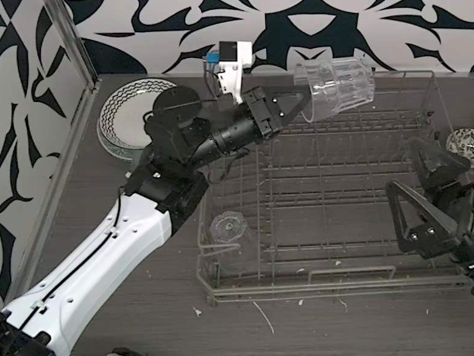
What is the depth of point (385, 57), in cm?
124.5
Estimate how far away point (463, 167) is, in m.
0.549
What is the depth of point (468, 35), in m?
1.194
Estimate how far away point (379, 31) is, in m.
1.176
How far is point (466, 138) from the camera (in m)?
1.064
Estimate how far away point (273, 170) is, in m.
0.993
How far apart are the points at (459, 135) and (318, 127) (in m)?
0.323
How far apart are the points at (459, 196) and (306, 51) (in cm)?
73.6
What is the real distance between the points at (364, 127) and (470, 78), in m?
0.395
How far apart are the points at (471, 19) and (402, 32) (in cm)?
17.0
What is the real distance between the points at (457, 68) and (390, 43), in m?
0.218
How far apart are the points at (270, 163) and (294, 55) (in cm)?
36.6
